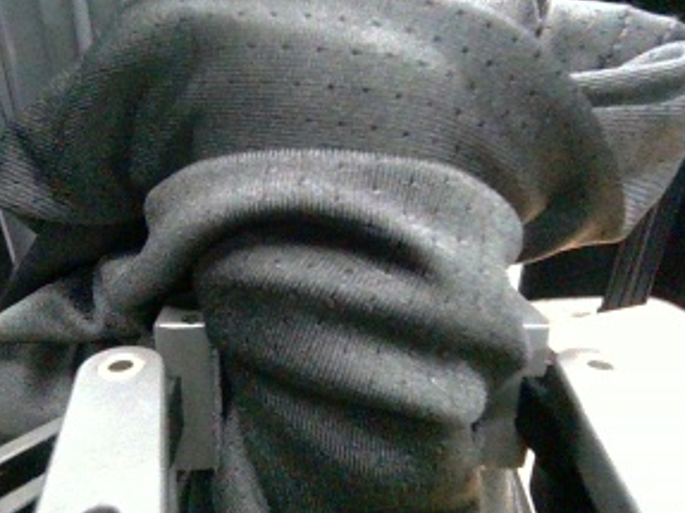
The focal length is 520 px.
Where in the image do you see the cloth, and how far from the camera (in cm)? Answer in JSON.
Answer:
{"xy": [347, 325], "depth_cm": 6.8}

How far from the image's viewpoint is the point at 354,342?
0.223 feet

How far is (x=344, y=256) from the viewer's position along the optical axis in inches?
2.71

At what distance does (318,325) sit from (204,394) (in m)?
0.024

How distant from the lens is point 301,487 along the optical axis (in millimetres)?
72

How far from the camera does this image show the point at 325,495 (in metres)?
0.071

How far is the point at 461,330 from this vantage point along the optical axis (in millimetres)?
67

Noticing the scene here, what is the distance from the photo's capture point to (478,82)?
73 millimetres

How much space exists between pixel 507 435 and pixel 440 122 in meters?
0.050

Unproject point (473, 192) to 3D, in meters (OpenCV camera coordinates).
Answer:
(0.017, -0.009, 0.072)

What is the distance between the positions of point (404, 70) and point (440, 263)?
0.026 m

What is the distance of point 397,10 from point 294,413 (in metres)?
0.057

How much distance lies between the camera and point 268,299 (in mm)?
69

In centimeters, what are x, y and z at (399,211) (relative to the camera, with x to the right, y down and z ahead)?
(0.7, -0.6, 6.9)

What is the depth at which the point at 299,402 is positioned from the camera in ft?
0.232
